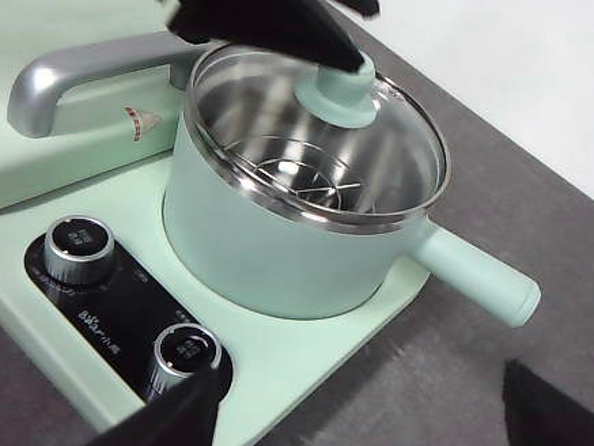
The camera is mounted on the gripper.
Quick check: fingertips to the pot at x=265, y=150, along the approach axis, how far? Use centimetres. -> 29.3 centimetres forward.
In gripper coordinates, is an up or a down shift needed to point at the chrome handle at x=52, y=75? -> Shift up.
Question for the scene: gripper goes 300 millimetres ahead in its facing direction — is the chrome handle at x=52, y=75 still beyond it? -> no
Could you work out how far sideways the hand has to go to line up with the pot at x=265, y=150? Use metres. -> Close to 0.063 metres to the left.
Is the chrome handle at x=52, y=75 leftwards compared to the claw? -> yes
